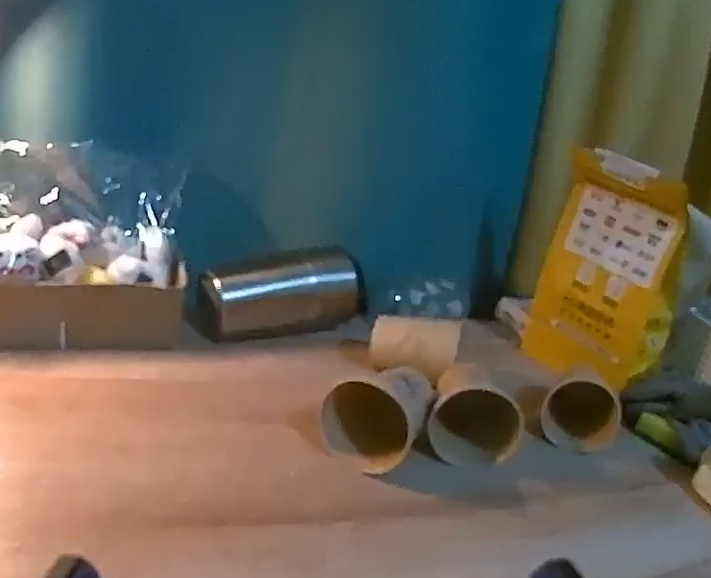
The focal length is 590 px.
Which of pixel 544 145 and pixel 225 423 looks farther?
pixel 544 145

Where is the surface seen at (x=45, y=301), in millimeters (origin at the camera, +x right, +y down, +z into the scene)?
(-269, 1, 466)

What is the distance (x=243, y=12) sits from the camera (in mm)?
541

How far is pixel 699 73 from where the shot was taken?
69.3 cm

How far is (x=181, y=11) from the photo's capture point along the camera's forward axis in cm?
51.7

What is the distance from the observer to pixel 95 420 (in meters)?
0.40

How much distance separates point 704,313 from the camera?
0.62m

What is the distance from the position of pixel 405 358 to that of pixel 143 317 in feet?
0.80

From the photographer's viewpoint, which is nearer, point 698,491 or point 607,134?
point 698,491

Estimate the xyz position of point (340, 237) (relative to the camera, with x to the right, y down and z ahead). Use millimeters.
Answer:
(-17, -60, 682)

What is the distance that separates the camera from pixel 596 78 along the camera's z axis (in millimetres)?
696

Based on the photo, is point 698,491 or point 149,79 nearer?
point 698,491

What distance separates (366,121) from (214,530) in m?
0.46

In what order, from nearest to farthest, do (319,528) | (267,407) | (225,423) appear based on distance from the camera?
(319,528), (225,423), (267,407)

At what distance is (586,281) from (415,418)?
31.7cm

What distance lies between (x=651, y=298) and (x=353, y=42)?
40.3 centimetres

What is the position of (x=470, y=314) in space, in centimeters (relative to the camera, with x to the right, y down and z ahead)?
(15.4, 3.1, 78.2)

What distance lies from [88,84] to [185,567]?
452 mm

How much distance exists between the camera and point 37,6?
1.486 ft

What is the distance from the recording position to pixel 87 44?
49.3 centimetres

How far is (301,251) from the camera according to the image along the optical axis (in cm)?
62.0

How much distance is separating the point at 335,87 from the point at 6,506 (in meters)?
0.50

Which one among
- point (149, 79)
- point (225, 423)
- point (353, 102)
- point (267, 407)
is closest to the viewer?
point (225, 423)
